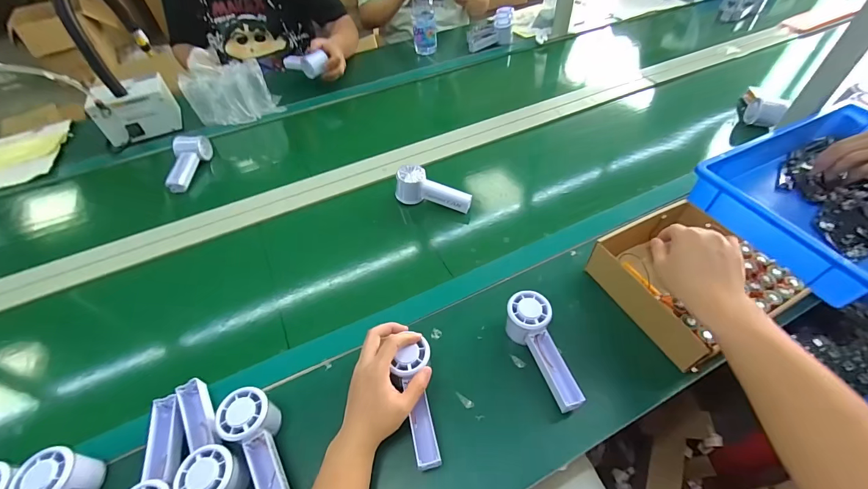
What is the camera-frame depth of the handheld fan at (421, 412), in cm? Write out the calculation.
Edges: (408, 345), (422, 471)
Physical size across the view: about 15.3 cm
Apparent size = sqrt((422 - 408)^2 + (471 - 345)^2) = 127 px
Focal length: about 370 px
Distance = focal length * physical size / apparent size = 370 * 15.3 / 127 = 44.6 cm
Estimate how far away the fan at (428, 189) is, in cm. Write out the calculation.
Edges: (395, 184), (472, 195)
Physical size across the view: about 14.9 cm
Apparent size = sqrt((472 - 395)^2 + (195 - 184)^2) = 78 px
Distance = focal length * physical size / apparent size = 370 * 14.9 / 78 = 70.7 cm
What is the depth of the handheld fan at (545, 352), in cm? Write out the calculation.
Edges: (519, 291), (564, 413)
Physical size across the view: about 17.6 cm
Apparent size = sqrt((564 - 519)^2 + (413 - 291)^2) = 130 px
Distance = focal length * physical size / apparent size = 370 * 17.6 / 130 = 50.1 cm
